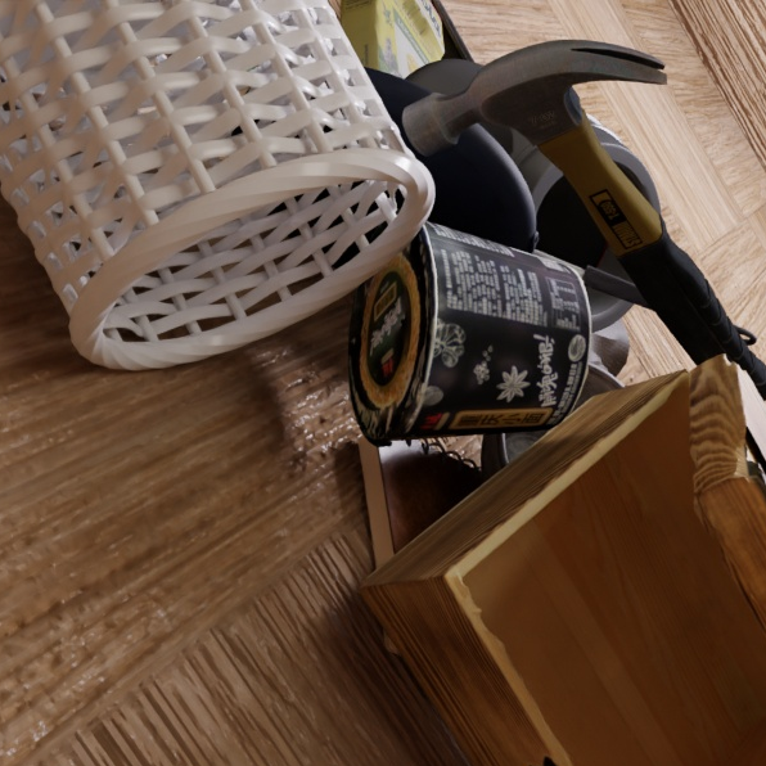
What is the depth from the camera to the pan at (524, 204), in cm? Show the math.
Edge pixels: (374, 82), (756, 340)
Actual span parallel to the image plane ≈ 29.2 cm
Span in pixels = √((756 − 374)² + (340 − 82)²) = 461 px
Focal length ≈ 1180 px
Depth = focal length × actual span ÷ span in pixels = 1180 × 29.2 ÷ 461 = 74.7 cm
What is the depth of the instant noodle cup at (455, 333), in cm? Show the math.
Edge pixels: (349, 330), (592, 330)
Actual span parallel to the image plane ≈ 14.4 cm
Span in pixels = 592 − 349 = 243 px
Depth = focal length × actual span ÷ span in pixels = 1180 × 14.4 ÷ 243 = 69.9 cm
